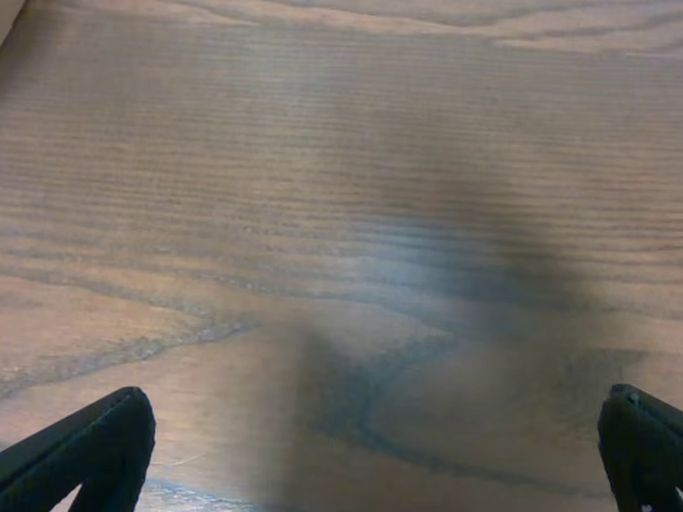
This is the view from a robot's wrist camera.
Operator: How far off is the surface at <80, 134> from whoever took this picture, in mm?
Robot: 234 mm.
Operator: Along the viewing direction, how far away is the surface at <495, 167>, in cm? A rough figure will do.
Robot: 22 cm.
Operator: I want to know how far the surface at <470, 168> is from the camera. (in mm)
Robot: 222 mm.
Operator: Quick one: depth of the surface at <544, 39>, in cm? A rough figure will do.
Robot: 27 cm.
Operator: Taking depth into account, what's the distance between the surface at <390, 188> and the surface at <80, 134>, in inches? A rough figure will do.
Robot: 6 in.
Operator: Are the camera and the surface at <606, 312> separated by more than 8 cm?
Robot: Yes.
